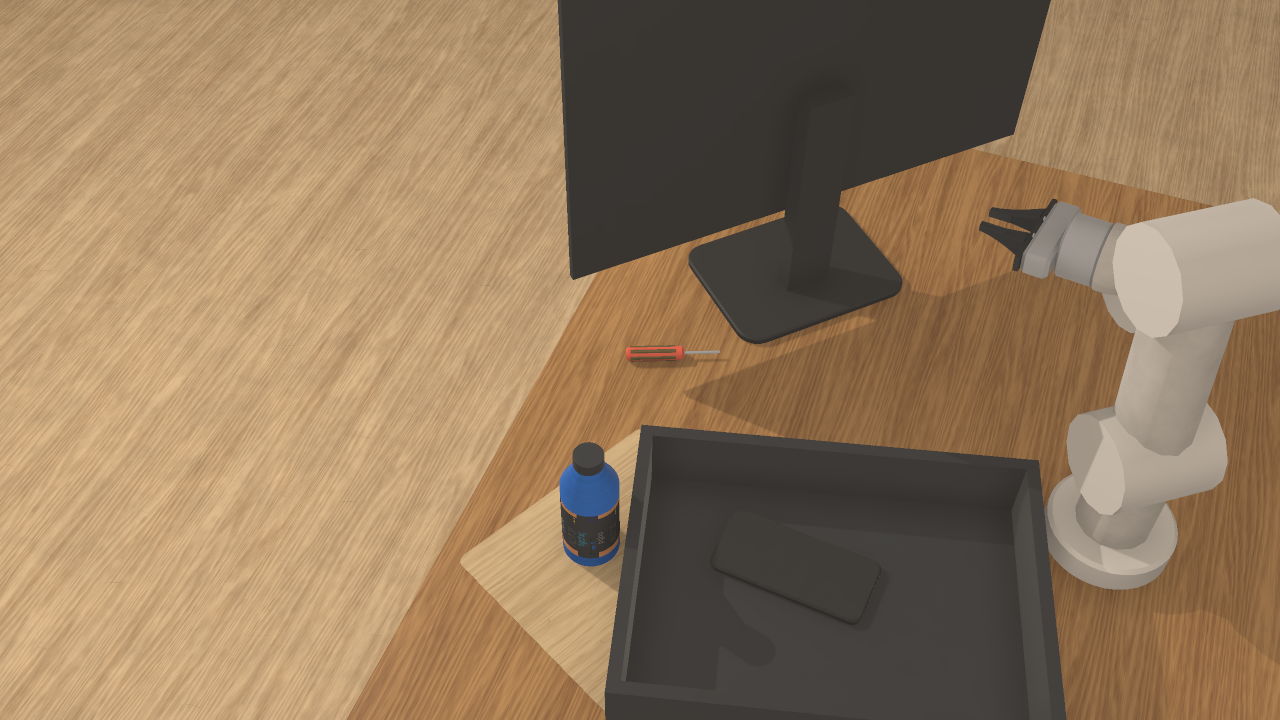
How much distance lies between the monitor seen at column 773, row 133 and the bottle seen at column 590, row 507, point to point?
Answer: Approx. 0.45 m
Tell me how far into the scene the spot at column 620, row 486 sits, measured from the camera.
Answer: Approx. 1.42 m
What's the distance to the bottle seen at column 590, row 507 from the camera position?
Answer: Approx. 1.27 m
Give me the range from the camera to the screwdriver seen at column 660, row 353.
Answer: Approx. 1.52 m
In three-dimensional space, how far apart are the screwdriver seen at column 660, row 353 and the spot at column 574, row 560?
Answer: Approx. 0.28 m
